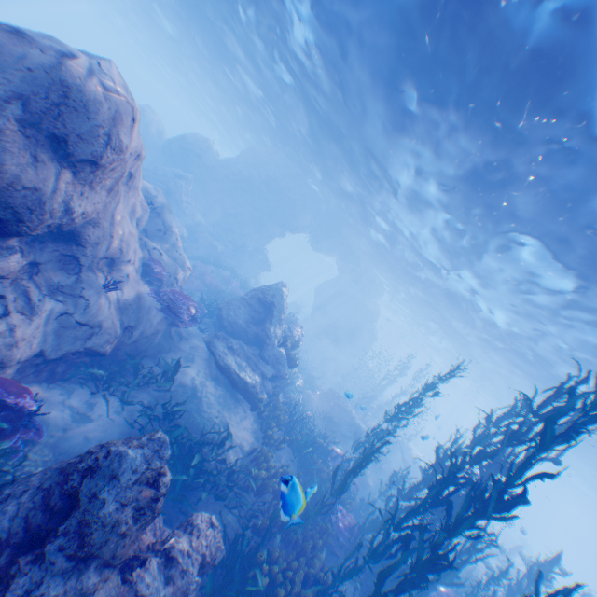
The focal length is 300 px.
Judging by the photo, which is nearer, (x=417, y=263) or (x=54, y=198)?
(x=54, y=198)

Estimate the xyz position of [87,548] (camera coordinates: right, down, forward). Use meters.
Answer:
(-2.52, 2.99, 3.56)

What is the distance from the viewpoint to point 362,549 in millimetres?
9875

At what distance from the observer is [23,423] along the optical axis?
5.09 metres

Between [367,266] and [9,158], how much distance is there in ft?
108

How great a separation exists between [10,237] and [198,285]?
14637 mm

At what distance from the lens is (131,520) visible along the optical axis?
3982mm

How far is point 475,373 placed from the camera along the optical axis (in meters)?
35.9

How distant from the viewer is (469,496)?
561cm

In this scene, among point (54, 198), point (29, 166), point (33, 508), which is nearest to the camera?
point (33, 508)

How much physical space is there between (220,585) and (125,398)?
4873 mm

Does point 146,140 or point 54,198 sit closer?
point 54,198

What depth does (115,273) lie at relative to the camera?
330 inches

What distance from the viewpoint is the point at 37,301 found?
6.23 meters

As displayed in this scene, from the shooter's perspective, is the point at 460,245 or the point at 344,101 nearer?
the point at 344,101

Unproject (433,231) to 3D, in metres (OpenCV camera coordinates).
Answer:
(7.63, -3.78, 16.91)

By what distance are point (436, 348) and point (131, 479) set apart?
1779 inches

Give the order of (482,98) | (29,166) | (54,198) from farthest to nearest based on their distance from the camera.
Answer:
(482,98), (54,198), (29,166)

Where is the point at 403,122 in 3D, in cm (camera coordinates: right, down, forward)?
(418, -700, 1189)

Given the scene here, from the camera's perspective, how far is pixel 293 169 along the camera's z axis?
28.5m

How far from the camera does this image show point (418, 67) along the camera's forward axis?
9.41m

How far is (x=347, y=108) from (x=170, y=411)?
14.8 metres

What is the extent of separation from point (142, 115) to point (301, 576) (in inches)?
1252
